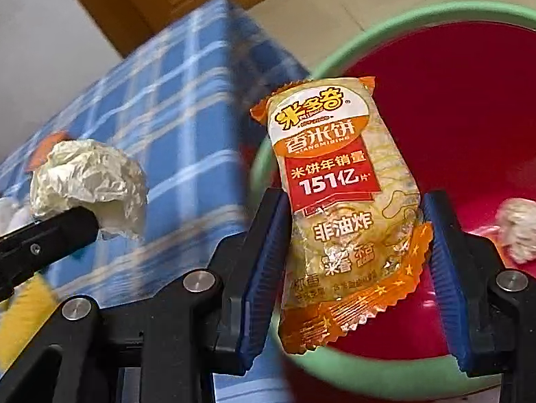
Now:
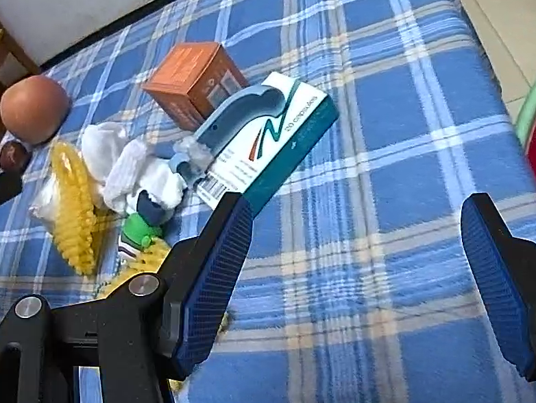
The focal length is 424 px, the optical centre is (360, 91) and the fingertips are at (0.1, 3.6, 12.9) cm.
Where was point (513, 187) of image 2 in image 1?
[218, 201]
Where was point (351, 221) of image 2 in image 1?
[131, 241]
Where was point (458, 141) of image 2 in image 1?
[194, 174]
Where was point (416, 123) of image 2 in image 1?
[174, 166]
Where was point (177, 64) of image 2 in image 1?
[42, 151]
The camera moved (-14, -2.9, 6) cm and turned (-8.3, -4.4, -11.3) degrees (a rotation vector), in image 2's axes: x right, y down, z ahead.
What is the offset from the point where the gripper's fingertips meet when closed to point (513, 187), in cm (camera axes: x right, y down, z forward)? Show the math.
Same point in image 1: (218, 201)
Lens distortion: too large to triangulate
Estimated depth ≈ 18.0 cm
Right of the camera ≈ 6.9 cm
Down from the camera ≈ 4.3 cm
From the fingertips = (right, down, depth) − fingertips = (6.9, 4.3, 18.0) − (0.1, 3.6, 12.9) = (6.8, 0.7, 5.1) cm
If I closed now, would that point be between the fingertips? no
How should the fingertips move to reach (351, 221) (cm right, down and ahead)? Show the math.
Same point in image 1: (131, 241)
Lens distortion: too large to triangulate
Estimated depth ≈ 19.6 cm
Right of the camera ≈ -0.4 cm
Down from the camera ≈ 6.2 cm
From the fingertips = (right, down, depth) − fingertips = (-0.4, 6.2, 19.6) − (0.1, 3.6, 12.9) = (-0.5, 2.6, 6.7) cm
If I closed now, would that point be between the fingertips? no
